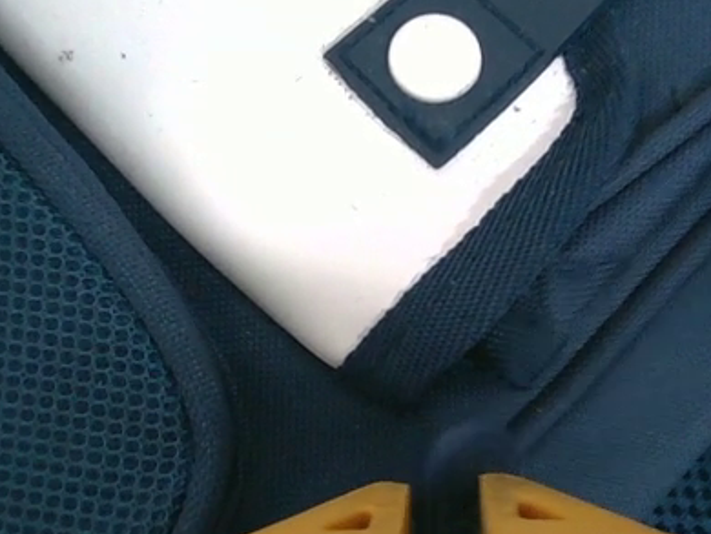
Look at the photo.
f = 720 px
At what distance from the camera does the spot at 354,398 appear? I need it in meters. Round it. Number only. 0.11
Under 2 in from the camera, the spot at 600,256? no
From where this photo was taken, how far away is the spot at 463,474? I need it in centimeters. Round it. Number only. 9
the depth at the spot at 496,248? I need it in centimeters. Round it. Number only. 10
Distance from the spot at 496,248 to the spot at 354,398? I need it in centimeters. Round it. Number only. 3
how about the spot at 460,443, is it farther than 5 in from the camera no
